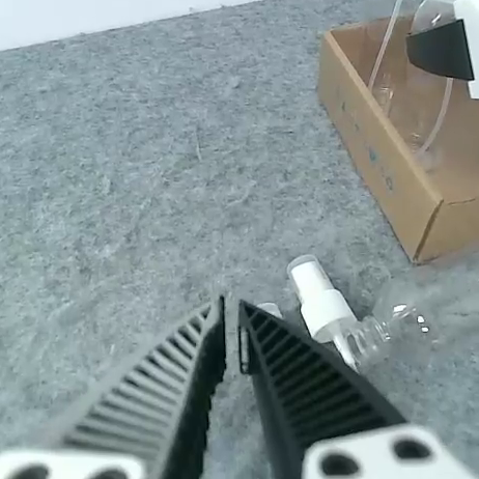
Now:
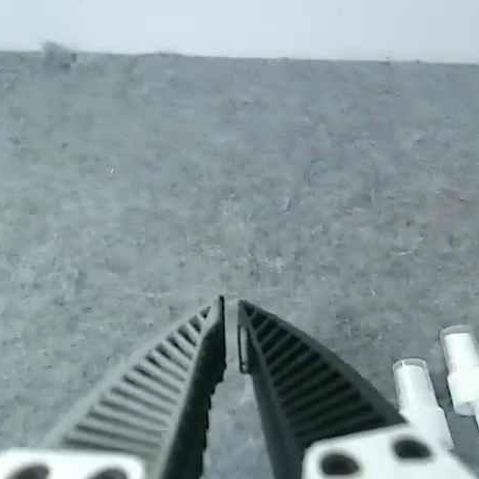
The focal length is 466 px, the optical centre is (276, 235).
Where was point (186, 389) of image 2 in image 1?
on the gripper
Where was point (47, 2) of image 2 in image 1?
out of view
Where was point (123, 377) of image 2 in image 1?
on the gripper
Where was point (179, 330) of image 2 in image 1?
on the gripper
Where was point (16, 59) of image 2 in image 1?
out of view
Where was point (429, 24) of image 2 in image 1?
out of view
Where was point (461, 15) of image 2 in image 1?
out of view
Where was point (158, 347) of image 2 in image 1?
on the gripper
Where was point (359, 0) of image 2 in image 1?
out of view
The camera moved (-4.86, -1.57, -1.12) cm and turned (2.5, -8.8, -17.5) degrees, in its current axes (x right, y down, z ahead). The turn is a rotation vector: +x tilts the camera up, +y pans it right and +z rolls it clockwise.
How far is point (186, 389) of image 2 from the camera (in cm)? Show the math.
Match in image 1: it moves with the camera, so can't triangulate
Depth by eye ≈ 9.1 cm
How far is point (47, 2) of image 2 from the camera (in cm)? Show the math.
Match in image 1: out of view, so can't triangulate
Depth by eye ≈ 38.5 cm
